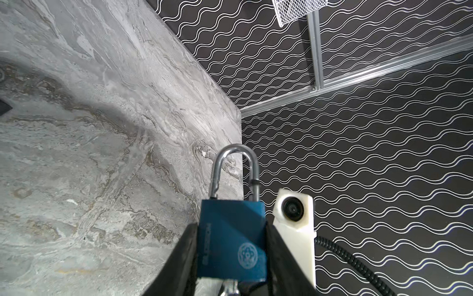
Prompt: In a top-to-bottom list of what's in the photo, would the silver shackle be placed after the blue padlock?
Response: No.

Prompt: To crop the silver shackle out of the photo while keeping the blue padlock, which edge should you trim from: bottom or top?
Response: Top.

